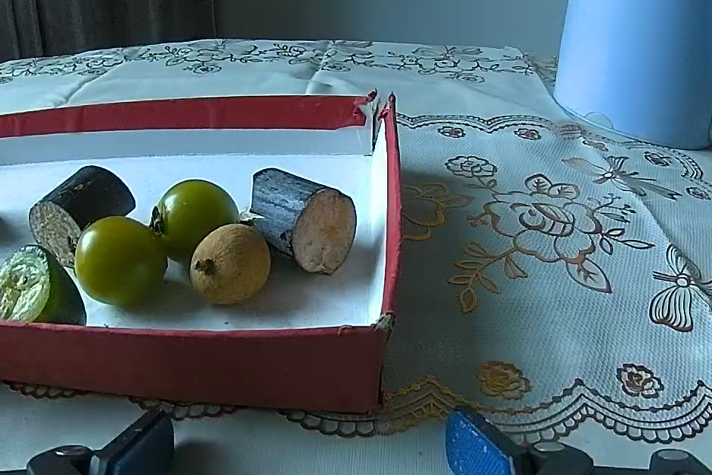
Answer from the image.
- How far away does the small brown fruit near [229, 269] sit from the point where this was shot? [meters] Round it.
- In camera coordinates, the small brown fruit near [229, 269] has a depth of 0.20 meters.
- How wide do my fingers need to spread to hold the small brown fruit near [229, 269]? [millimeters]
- The small brown fruit near [229, 269] is approximately 30 millimeters in width.
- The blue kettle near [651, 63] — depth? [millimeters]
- In this image, the depth of the blue kettle near [651, 63] is roughly 336 millimeters.
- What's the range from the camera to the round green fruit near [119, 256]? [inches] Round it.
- The round green fruit near [119, 256] is at a depth of 8 inches.
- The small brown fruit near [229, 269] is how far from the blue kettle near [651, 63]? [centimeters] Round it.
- The segment joining the blue kettle near [651, 63] and the small brown fruit near [229, 269] has a length of 34 centimeters.
